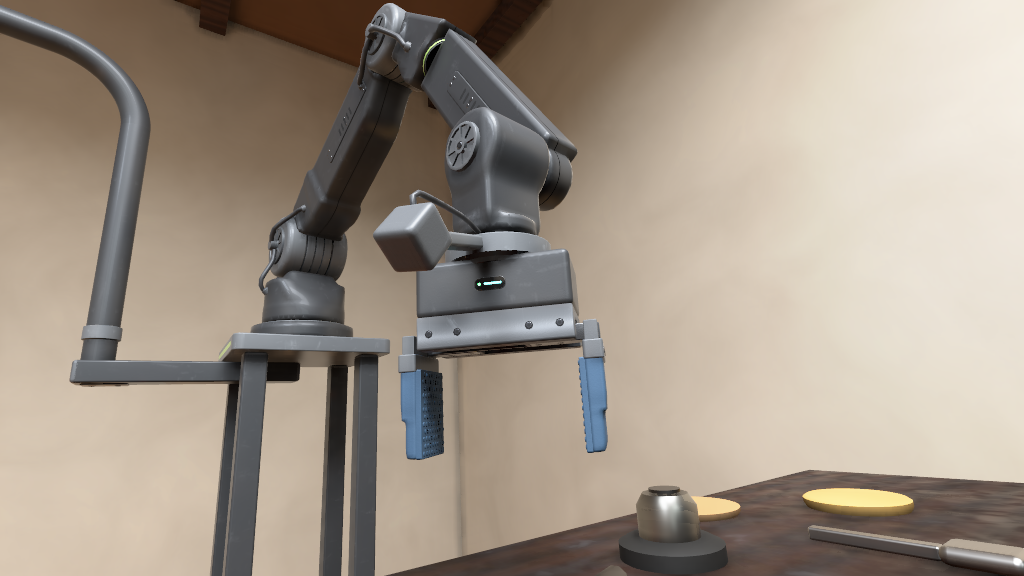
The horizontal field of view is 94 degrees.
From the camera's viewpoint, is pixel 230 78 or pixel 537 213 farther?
pixel 230 78

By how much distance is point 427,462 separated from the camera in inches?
87.80

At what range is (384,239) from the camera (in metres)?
0.211

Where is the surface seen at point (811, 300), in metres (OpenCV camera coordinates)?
(0.696, 0.029, 1.106)

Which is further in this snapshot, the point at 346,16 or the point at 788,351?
the point at 346,16

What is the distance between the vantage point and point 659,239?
1479 millimetres

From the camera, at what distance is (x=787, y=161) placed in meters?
1.183

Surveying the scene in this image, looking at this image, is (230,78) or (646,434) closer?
(646,434)

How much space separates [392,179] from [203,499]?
1.606 metres

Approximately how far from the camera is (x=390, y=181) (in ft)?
8.092

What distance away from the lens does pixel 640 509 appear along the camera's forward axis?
0.335 meters

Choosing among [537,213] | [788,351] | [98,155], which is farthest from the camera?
[98,155]

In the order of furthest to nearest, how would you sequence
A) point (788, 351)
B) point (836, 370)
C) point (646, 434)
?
point (646, 434) > point (788, 351) > point (836, 370)

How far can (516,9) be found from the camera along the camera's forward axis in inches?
82.42

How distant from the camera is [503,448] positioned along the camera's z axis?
203.9 cm

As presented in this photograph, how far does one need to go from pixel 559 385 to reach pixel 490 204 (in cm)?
156.5

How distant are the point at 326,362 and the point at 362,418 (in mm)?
137

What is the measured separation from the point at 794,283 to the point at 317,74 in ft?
7.571

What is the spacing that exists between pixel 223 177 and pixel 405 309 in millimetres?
960

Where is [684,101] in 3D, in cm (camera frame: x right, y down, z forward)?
(52.7, -57.0, 145.5)

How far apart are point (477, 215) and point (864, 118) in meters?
1.154

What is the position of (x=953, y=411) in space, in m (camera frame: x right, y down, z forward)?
(0.823, 0.230, 0.888)

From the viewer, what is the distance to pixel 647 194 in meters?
1.536
